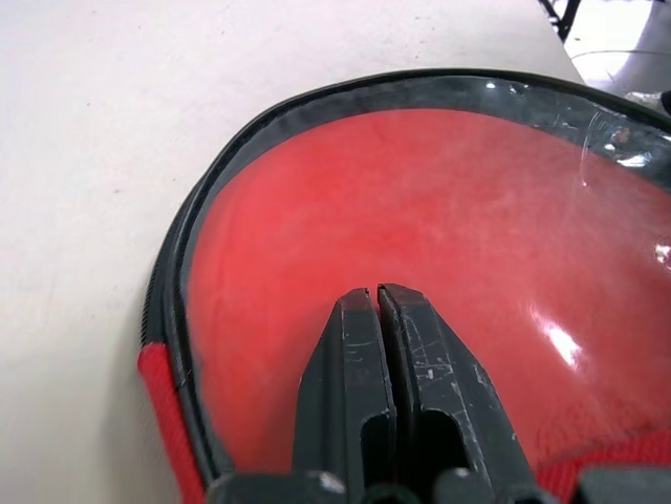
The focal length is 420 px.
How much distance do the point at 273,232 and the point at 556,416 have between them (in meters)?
0.091

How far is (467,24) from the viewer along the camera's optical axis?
26.6 cm

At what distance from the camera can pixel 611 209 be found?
0.479ft

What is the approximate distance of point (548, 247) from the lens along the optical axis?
0.441 ft

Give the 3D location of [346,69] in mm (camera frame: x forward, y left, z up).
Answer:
(229, -4, 104)

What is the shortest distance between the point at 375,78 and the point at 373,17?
0.431 ft

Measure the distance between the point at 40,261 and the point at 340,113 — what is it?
12.2 centimetres

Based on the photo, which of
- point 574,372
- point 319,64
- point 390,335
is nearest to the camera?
point 390,335

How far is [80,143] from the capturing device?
0.185 m

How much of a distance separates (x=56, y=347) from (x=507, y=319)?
13.1 cm

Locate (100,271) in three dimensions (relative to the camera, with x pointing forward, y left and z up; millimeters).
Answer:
(136, 81, -6)

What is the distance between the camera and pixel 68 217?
6.05 inches

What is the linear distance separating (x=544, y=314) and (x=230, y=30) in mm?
256

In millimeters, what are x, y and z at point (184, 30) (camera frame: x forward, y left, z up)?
(266, 102, 147)

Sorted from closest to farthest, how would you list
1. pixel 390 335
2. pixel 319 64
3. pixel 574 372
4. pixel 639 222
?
pixel 390 335, pixel 574 372, pixel 639 222, pixel 319 64

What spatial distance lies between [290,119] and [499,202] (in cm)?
8.5

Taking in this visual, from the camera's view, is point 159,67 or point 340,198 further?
point 159,67

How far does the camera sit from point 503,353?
0.356 feet

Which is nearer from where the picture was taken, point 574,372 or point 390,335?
point 390,335

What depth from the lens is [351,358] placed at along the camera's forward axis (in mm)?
68

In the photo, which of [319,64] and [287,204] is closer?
[287,204]

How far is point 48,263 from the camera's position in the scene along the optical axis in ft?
0.457

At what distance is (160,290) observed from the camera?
10.5 centimetres
